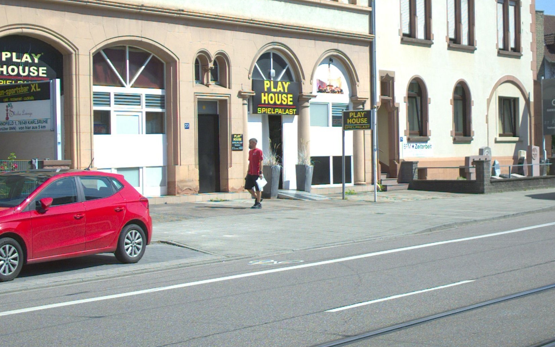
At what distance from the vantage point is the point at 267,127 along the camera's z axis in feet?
106

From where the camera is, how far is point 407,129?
3781 cm

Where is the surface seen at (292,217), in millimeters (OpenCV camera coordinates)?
(335, 1004, 26376)

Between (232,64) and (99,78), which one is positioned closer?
(99,78)

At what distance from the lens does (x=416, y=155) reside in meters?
38.3

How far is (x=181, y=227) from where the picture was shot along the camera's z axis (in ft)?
78.3

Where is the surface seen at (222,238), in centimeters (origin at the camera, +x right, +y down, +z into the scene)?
(-105, 123, 2184)

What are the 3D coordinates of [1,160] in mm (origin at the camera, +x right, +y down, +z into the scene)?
(-5761, -267, 23863)

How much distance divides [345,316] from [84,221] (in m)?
6.44

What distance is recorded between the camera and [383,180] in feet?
103

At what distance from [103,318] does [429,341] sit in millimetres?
3883

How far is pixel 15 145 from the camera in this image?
28.0 meters

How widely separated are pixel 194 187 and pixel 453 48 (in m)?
14.3

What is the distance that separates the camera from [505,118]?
4355 centimetres

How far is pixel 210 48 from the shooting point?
29895mm

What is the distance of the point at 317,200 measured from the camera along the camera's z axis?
31755mm

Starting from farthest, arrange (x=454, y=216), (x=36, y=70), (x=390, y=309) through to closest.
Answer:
(x=454, y=216)
(x=36, y=70)
(x=390, y=309)

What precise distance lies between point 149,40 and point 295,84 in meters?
6.09

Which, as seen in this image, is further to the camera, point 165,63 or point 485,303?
point 165,63

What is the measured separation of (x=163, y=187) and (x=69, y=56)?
4.52 metres

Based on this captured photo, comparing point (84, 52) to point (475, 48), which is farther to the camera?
point (475, 48)

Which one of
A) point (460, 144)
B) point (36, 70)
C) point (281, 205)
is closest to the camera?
point (36, 70)

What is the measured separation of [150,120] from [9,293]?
1419 centimetres
